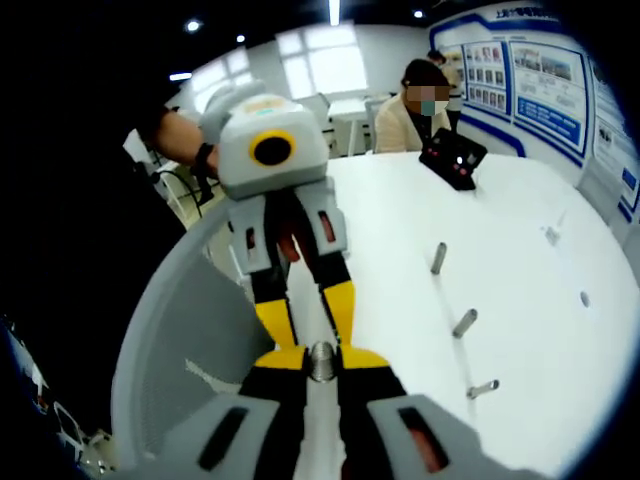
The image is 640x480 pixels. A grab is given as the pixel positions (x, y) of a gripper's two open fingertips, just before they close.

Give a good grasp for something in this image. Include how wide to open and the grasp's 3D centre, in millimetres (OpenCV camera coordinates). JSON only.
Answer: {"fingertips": [[451, 330], [476, 321]], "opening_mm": 39, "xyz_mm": [171, 94, 200]}

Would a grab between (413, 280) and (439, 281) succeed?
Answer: No

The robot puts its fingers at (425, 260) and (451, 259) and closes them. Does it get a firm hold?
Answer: Yes

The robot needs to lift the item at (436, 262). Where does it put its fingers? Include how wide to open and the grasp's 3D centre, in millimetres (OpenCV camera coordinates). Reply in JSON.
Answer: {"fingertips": [[428, 257], [448, 262]], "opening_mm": 33, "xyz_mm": [171, 18, 279]}

